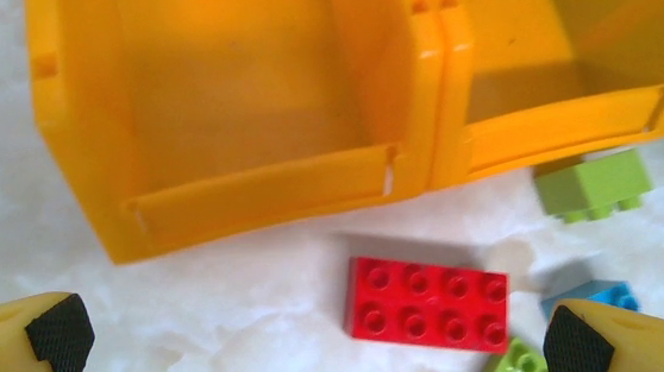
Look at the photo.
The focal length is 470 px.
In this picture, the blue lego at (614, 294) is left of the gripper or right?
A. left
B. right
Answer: B
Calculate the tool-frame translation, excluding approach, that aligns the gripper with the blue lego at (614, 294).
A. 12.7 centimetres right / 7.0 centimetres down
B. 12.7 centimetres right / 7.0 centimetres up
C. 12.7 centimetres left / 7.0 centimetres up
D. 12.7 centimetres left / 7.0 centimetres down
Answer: A
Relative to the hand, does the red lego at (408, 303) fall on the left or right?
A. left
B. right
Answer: B
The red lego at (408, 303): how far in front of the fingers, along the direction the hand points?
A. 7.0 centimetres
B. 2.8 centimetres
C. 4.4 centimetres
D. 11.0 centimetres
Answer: A
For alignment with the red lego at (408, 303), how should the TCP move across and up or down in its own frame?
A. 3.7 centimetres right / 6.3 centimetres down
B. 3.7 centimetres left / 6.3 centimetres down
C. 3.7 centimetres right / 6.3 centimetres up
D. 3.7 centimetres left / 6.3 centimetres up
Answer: A
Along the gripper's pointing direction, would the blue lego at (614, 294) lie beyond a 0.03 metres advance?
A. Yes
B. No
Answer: A
